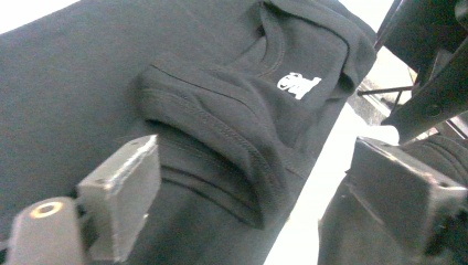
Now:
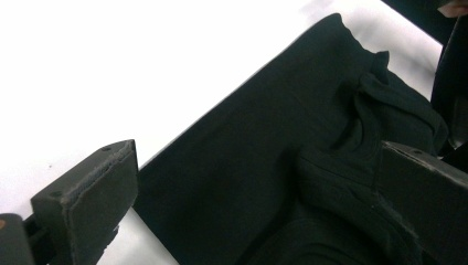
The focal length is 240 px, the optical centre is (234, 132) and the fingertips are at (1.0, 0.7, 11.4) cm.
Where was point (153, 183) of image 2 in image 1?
out of view
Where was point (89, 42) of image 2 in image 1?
out of view
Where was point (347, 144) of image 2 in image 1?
[238, 60]
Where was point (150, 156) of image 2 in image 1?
out of view
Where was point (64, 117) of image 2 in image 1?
out of view
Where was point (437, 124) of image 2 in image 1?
[354, 39]
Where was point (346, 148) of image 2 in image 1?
[233, 64]
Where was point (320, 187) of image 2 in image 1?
[157, 94]
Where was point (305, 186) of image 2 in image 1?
[144, 95]
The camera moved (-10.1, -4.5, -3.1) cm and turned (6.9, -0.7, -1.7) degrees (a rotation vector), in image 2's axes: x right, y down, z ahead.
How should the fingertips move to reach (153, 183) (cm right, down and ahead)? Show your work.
Same point in image 1: out of view, so can't triangulate
Estimated depth ≈ 16.4 cm
Right of the camera = (x − centre x) × depth ÷ focal length = (153 − 234) × 16.4 ÷ 240 = -5.5 cm
Down from the camera = (y − centre y) × depth ÷ focal length = (183 − 132) × 16.4 ÷ 240 = 3.5 cm
From the fingertips = (right, down, depth) − fingertips = (-5.5, 3.5, 16.4) − (1.0, 0.7, 11.4) = (-6.5, 2.8, 5.0) cm
Between the fingers? no
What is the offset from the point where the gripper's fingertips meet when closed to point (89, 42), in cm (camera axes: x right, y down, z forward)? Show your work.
Same point in image 1: out of view, so can't triangulate
Estimated depth ≈ 20.3 cm
Right of the camera = (x − centre x) × depth ÷ focal length = (89 − 234) × 20.3 ÷ 240 = -12.3 cm
Down from the camera = (y − centre y) × depth ÷ focal length = (42 − 132) × 20.3 ÷ 240 = -7.6 cm
From the fingertips = (right, down, depth) − fingertips = (-12.3, -7.6, 20.3) − (1.0, 0.7, 11.4) = (-13.3, -8.3, 8.9) cm
Between the fingers? no
